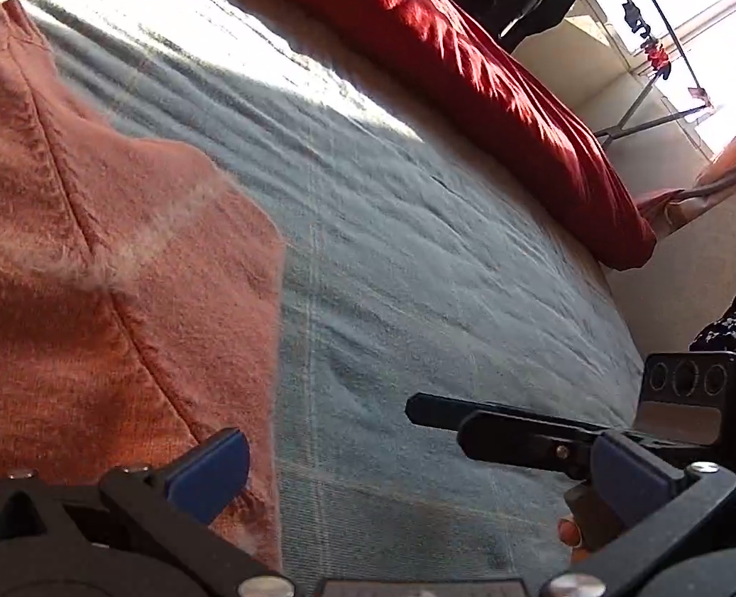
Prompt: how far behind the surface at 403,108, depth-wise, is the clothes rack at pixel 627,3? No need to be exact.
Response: ~144 cm

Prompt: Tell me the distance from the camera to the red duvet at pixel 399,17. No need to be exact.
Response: ~64 cm

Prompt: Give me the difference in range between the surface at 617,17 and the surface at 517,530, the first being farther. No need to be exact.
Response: ~193 cm

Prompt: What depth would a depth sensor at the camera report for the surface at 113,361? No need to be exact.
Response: ~14 cm

